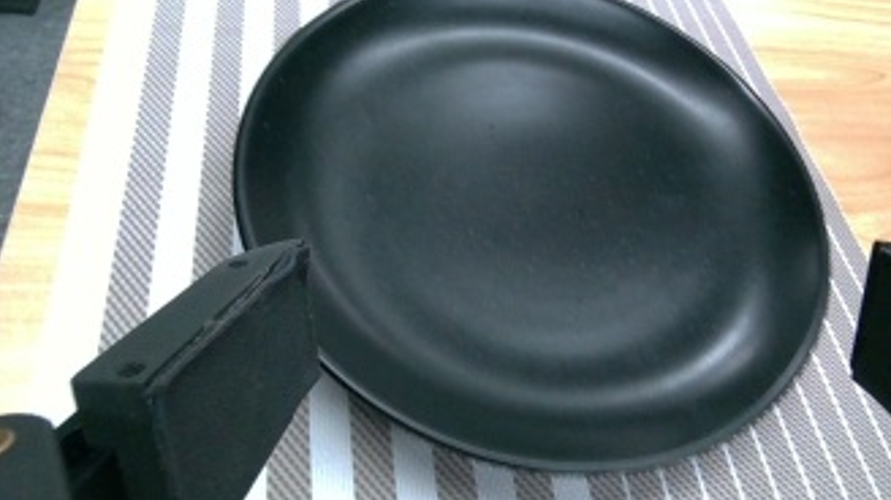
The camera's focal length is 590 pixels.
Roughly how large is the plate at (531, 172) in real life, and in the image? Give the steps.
True size ≈ 20.1 cm
Edges: (278, 52), (780, 387)
Size in the image = sqrt((780 - 278)^2 + (387 - 52)^2) = 604 px
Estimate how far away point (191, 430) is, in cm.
6.0
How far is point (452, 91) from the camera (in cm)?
24.3
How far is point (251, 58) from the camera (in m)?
0.237
